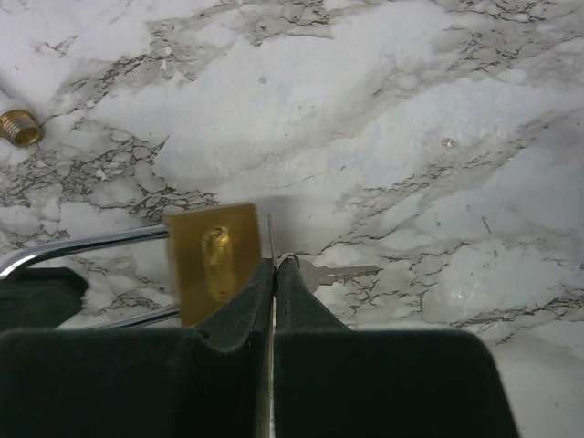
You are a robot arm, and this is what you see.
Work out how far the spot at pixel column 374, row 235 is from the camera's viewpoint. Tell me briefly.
In camera coordinates, the spot at pixel column 374, row 235 has a depth of 8.6 in.
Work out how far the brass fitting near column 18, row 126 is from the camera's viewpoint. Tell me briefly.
In camera coordinates, the brass fitting near column 18, row 126 has a depth of 9.1 in.
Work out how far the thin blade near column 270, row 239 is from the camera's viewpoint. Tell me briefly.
In camera coordinates, the thin blade near column 270, row 239 has a depth of 9.1 in.
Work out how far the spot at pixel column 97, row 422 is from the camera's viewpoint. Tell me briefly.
In camera coordinates, the spot at pixel column 97, row 422 has a depth of 1.2 in.
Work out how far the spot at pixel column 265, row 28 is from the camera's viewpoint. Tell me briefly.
In camera coordinates, the spot at pixel column 265, row 28 has a depth of 8.3 in.
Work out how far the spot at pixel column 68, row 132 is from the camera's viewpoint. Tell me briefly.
In camera coordinates, the spot at pixel column 68, row 132 has a depth of 9.7 in.
